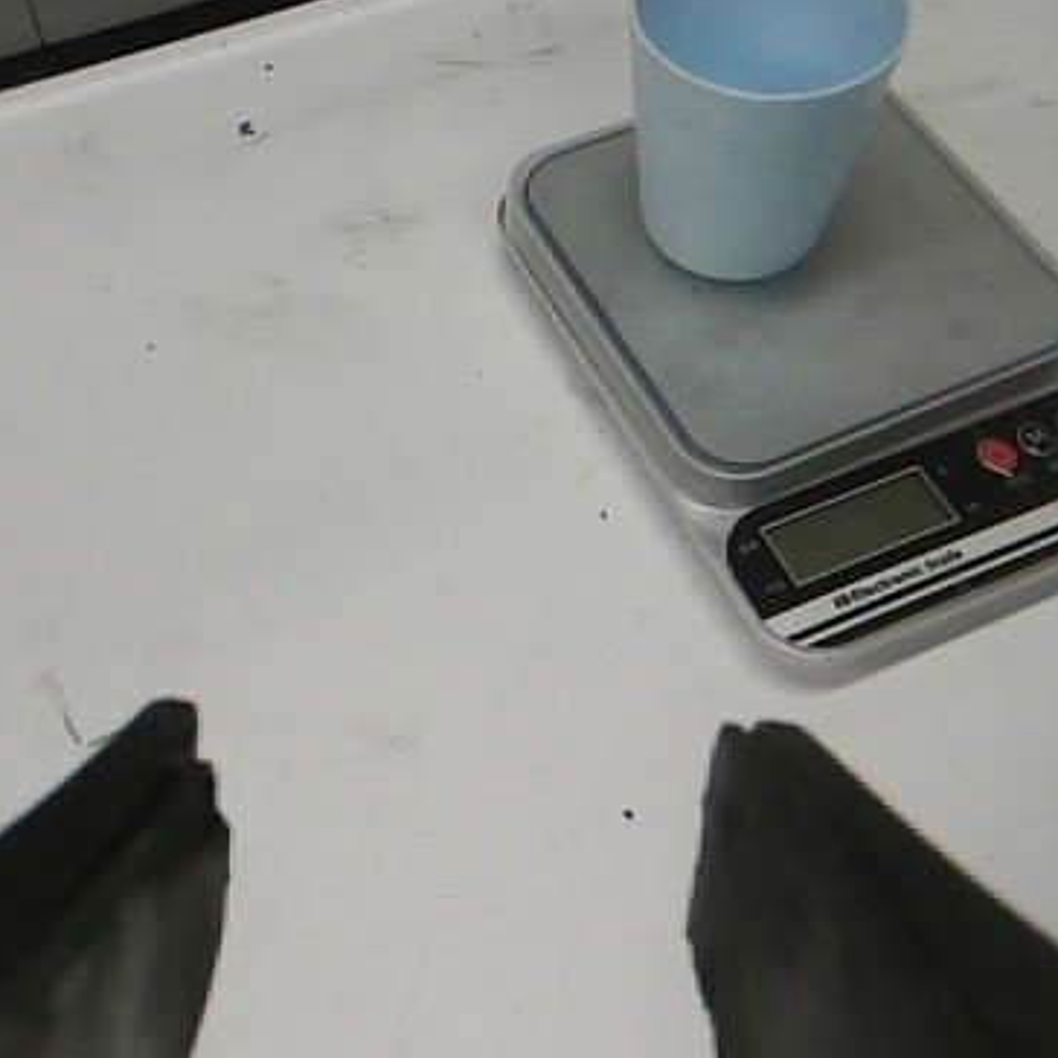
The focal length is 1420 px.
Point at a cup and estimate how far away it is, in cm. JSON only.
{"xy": [768, 24], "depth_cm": 42.2}
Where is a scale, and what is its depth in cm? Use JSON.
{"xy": [885, 431], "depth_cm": 41.6}
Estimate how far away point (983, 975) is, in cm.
8.1
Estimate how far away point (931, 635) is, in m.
0.41
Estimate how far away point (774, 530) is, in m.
0.41
